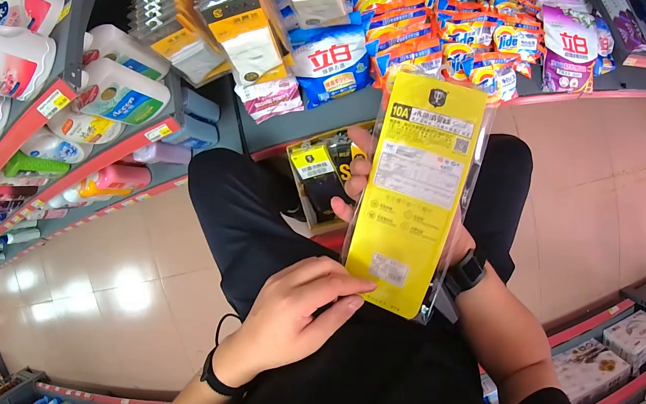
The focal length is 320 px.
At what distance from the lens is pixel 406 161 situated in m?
0.292

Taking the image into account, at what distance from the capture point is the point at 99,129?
52.8cm

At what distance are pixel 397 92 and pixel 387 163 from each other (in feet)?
0.238

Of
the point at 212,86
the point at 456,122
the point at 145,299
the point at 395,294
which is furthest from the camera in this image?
the point at 145,299

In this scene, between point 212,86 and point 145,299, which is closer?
point 212,86

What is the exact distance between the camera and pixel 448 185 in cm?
27.5

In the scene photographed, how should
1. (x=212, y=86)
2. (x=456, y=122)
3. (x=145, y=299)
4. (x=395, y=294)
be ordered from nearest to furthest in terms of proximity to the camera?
(x=456, y=122) < (x=395, y=294) < (x=212, y=86) < (x=145, y=299)

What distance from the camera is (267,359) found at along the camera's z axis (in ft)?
0.886

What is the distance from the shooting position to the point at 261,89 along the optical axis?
33.50 inches

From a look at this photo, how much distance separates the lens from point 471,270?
32.2 centimetres

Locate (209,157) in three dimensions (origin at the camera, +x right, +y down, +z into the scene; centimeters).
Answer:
(-22.5, -9.2, 59.4)

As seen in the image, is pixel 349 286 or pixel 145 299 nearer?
pixel 349 286

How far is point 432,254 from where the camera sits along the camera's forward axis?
11.33 inches

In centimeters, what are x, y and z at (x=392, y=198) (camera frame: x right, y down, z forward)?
(6.7, -0.4, 30.0)

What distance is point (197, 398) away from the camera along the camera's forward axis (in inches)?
11.42

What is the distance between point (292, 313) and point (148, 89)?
19.68 inches

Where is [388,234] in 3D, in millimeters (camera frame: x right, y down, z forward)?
(64, 31, 305)

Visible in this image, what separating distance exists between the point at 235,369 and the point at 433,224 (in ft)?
0.802

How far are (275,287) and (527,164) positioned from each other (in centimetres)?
52.0

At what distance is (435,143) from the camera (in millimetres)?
279

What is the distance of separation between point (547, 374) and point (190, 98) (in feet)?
3.065

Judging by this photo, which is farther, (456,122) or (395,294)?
(395,294)

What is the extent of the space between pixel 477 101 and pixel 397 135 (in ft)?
0.280
